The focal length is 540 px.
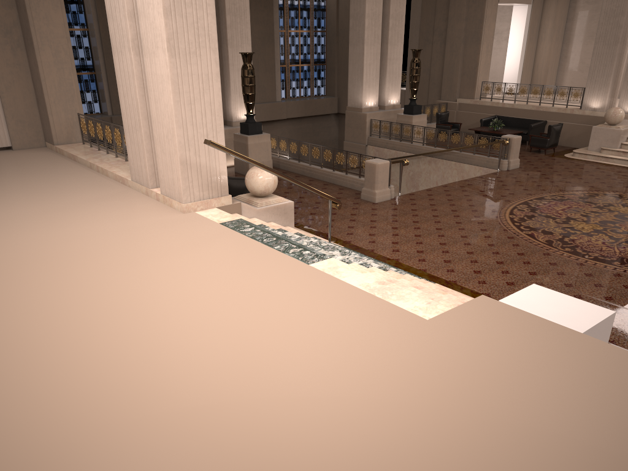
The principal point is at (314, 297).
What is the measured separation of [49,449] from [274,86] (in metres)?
21.7

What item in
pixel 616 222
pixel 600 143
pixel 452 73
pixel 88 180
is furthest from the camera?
pixel 452 73

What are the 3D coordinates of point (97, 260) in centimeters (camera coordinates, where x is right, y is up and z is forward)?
(-228, 39, 568)

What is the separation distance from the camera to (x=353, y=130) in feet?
57.6

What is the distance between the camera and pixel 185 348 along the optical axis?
4.05 meters

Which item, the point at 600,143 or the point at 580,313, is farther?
the point at 600,143

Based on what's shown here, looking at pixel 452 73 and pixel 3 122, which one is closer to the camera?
pixel 3 122

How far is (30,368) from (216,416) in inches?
59.3

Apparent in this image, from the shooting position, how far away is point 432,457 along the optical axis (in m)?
2.99

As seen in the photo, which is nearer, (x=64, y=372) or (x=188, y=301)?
(x=64, y=372)

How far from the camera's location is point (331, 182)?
12739 millimetres

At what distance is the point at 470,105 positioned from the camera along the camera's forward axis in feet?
63.3

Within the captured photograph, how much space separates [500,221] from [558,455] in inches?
304

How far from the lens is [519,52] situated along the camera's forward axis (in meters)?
21.5

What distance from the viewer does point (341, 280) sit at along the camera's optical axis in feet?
17.0

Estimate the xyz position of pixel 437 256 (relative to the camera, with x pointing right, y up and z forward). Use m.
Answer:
(1.93, 0.65, 8.44)

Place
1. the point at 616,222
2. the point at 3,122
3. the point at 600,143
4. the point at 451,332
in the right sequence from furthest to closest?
the point at 600,143 > the point at 3,122 > the point at 616,222 > the point at 451,332

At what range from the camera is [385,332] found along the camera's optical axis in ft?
14.0

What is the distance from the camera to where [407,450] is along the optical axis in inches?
120

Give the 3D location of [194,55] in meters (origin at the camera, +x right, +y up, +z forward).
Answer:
(-1.46, 2.95, 6.59)

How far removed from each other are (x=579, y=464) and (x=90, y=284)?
14.1ft

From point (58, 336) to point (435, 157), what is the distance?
13.1m

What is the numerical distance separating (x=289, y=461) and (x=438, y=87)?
2011cm
